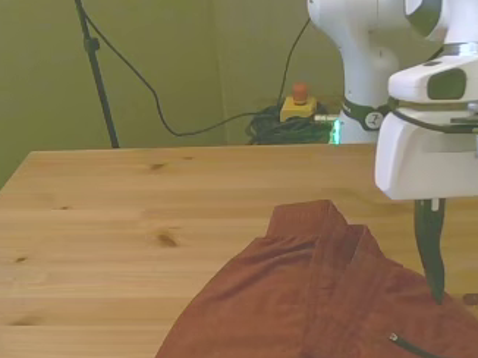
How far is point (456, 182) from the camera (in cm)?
47.2
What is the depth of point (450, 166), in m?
0.468
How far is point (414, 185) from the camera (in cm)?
46.7
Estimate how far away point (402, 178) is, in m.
0.464
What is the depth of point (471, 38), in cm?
44.4
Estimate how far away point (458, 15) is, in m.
0.462
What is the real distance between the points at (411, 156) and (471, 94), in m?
0.066
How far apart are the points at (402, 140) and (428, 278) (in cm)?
13.7
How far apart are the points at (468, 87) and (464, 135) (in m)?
0.045
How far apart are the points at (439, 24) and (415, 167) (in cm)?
13.6
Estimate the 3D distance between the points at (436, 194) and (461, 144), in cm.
4.6
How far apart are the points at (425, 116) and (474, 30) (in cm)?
7.6
